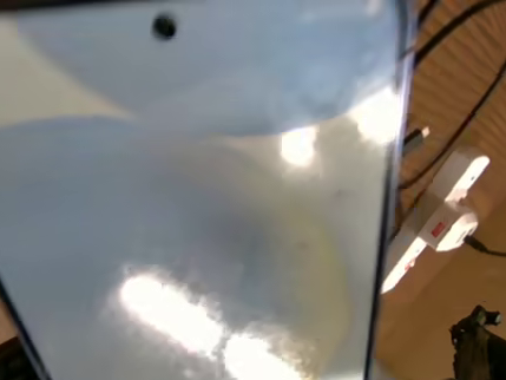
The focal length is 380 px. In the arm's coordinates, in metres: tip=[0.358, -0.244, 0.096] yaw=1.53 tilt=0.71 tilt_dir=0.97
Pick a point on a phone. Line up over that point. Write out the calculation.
Phone: at (158, 136)
Going straight down, the gripper lands at: (241, 348)
Error right in the picture ≈ -0.006 m
Error up in the picture ≈ 0.059 m
Picture right, in the arm's axes = (cos(yaw), sin(yaw)) = (cos(1.53), sin(1.53)) = (0.041, 0.999)
Picture up, in the arm's axes = (-sin(yaw), cos(yaw)) = (-0.999, 0.041)
Move = error right * picture right + error up * picture up = -0.006 * (0.041, 0.999) + 0.059 * (-0.999, 0.041) = (-0.059, -0.004) m
Target = tip + move = (0.358, -0.244) + (-0.059, -0.004) = (0.299, -0.248) m
Length of the move = sqrt((-0.059)^2 + (-0.004)^2) = 0.059 m
Lined up before the move (within 0.02 m)? 0.059 >= 0.02, so no
